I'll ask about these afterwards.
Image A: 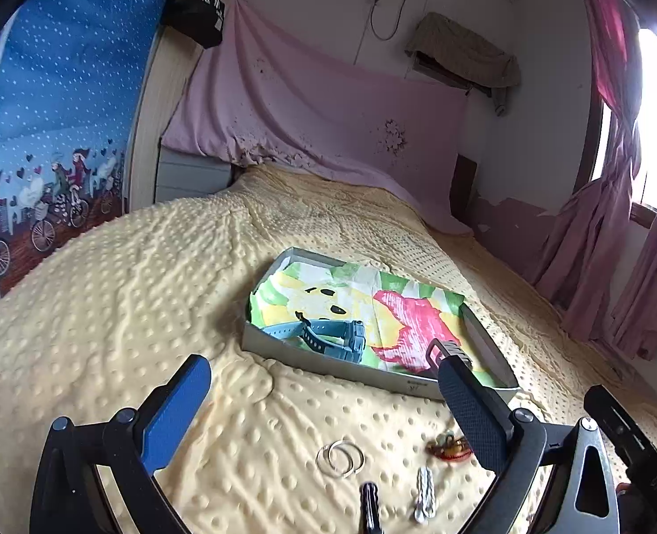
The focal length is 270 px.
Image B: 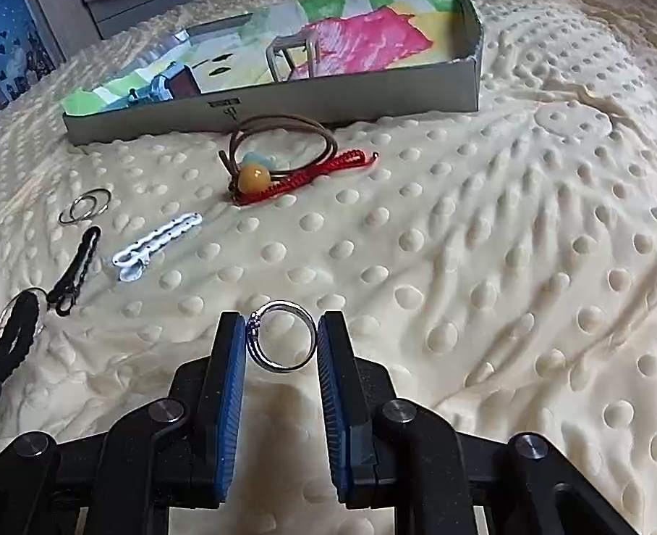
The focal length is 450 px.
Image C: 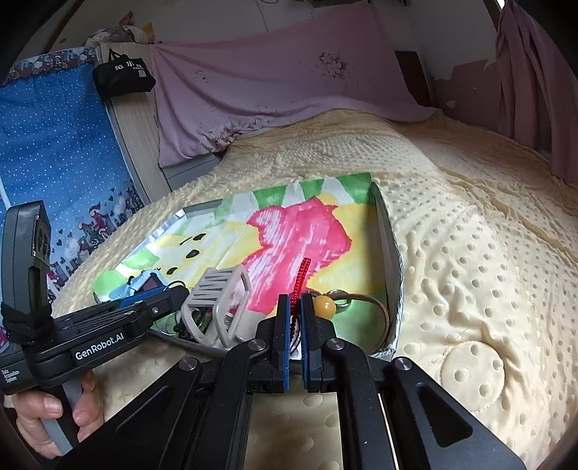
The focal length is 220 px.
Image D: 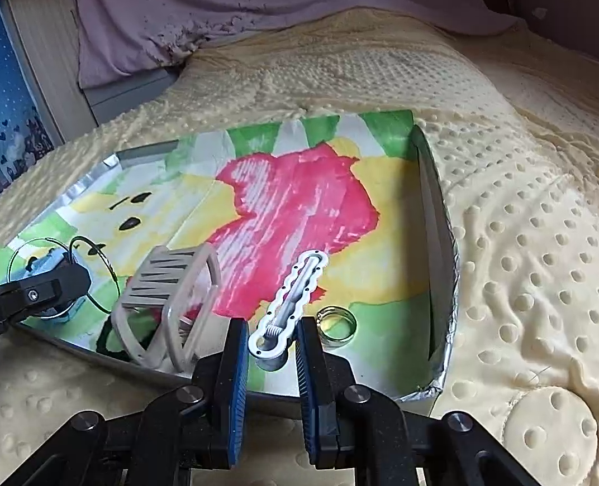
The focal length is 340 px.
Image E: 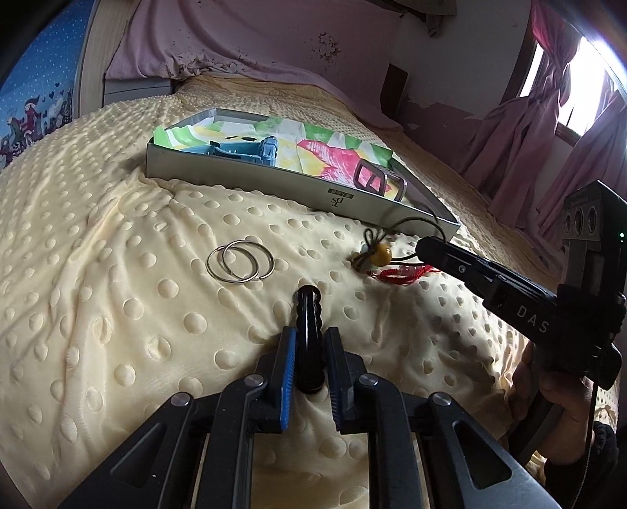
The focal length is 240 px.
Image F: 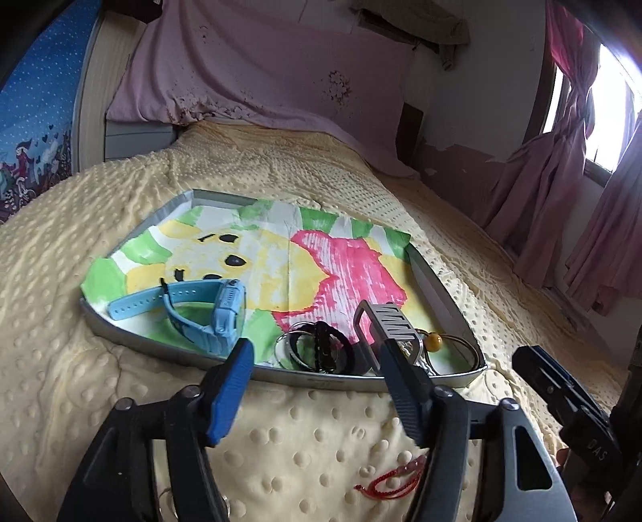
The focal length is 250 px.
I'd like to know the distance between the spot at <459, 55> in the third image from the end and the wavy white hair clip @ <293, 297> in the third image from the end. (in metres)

Looks like 0.740m.

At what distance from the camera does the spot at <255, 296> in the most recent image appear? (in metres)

Looks like 0.226m.

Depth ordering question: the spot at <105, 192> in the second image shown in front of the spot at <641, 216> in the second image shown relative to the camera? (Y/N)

N

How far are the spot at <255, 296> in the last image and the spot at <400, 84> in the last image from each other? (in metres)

Roughly 1.765m in a straight line.

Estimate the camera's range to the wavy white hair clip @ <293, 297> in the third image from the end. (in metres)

0.134m from the camera.

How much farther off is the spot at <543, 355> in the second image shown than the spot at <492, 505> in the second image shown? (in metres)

0.070m.

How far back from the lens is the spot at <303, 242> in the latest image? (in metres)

I'd estimate 0.329m.

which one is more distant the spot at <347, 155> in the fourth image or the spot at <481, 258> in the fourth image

That would be the spot at <347, 155> in the fourth image.

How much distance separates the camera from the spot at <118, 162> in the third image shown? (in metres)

The camera is 0.877m from the spot at <118, 162> in the third image shown.

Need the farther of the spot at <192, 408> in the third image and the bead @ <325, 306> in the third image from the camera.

It's the bead @ <325, 306> in the third image.

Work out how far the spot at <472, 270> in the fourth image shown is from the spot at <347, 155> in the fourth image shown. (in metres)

Around 0.155m, point to point.

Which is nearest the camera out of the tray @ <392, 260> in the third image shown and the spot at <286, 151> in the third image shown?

The tray @ <392, 260> in the third image shown, by the look of it.

